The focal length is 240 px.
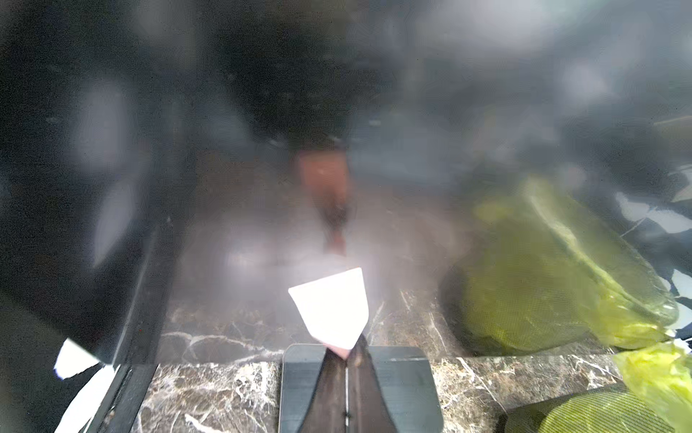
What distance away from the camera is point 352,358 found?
0.079m

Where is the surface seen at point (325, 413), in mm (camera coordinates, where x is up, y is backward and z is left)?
(-47, -60, 3)

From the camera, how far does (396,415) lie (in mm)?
361

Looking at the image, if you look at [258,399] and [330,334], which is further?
[258,399]

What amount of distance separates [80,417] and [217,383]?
12.4 cm

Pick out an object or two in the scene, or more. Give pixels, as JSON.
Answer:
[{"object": "sticky note", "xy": [329, 307]}]

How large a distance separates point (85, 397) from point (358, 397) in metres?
0.336

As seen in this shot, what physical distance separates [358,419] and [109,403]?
36.2 cm

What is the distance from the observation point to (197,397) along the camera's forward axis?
0.299 meters

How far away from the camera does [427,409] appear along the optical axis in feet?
1.255

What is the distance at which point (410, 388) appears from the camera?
39.1 centimetres

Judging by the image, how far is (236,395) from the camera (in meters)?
0.313

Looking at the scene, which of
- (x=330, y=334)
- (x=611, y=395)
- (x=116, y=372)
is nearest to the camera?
(x=330, y=334)

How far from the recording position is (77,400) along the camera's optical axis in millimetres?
232

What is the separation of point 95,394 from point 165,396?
0.217ft

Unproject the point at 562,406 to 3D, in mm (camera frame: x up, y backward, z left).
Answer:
(-283, -375, -344)

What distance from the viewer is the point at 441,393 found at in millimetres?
416
